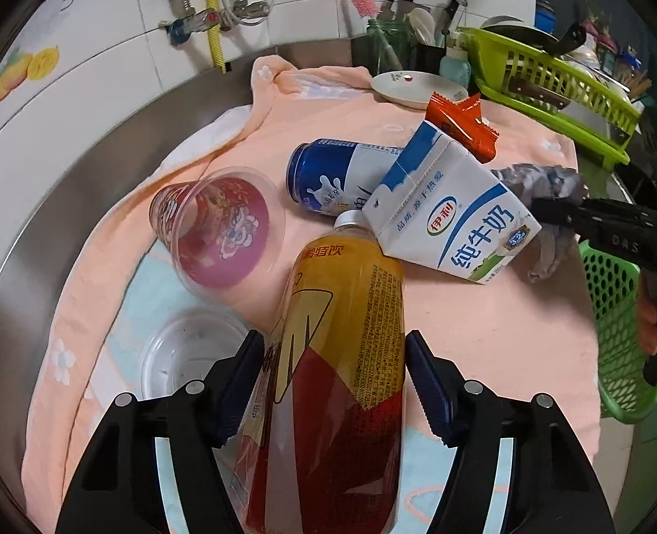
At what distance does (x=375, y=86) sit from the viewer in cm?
39.1

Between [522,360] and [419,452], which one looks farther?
[522,360]

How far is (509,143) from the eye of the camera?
0.284 m

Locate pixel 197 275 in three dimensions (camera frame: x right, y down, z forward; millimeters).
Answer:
(-96, 6, 177)

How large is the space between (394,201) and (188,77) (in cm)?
39.7

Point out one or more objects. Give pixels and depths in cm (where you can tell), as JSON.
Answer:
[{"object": "red printed plastic cup", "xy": [216, 230], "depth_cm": 22.8}, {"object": "clear lid", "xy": [191, 353]}, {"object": "carton", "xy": [452, 222], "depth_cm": 11.9}, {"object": "peach towel", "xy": [481, 324], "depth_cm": 16.0}, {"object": "orange wrapper", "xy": [460, 120], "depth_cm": 15.2}, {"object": "blue can", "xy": [329, 178], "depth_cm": 18.2}]

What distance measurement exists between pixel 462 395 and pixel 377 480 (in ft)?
0.137

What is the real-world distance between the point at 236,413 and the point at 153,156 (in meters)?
0.336

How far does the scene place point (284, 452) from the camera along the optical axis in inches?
2.69

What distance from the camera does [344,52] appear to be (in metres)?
0.406

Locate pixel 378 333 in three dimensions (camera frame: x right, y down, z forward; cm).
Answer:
(2.0, 2.7, 10.3)

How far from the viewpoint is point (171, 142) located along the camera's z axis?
287 mm

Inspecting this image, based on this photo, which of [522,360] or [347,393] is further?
[522,360]

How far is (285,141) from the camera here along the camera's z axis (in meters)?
0.319

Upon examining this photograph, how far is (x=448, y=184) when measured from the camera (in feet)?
0.337

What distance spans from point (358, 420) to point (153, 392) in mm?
157

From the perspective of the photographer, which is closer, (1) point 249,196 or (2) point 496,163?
(1) point 249,196

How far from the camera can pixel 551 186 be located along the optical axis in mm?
137
